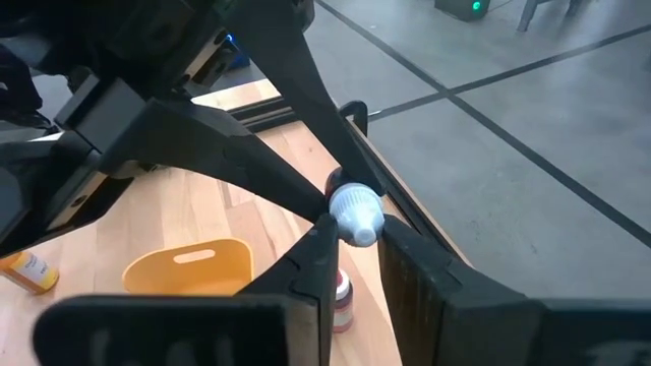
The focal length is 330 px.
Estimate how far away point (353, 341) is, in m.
0.374
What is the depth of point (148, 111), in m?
0.098
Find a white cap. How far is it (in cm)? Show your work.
Pixel: (356, 202)
Edge pixels: (332, 215), (382, 215)
Apparent size = 382 - 332 = 50 px
Actual size ~ 1.7 cm
Distance = focal length * actual size / apparent size = 330 * 1.7 / 50 = 11.2 cm
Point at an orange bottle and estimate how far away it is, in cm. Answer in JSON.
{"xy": [25, 268], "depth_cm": 40.3}
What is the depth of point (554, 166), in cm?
167.3
